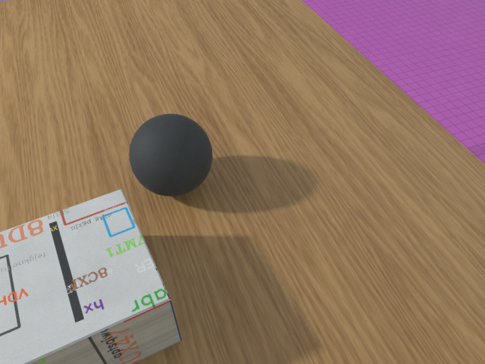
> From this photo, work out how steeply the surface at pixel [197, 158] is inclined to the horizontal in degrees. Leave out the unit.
64
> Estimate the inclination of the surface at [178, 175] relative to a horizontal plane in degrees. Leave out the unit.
77
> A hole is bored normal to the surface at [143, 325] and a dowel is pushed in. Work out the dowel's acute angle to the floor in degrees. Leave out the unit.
0
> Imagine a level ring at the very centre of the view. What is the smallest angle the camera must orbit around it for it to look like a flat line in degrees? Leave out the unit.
46
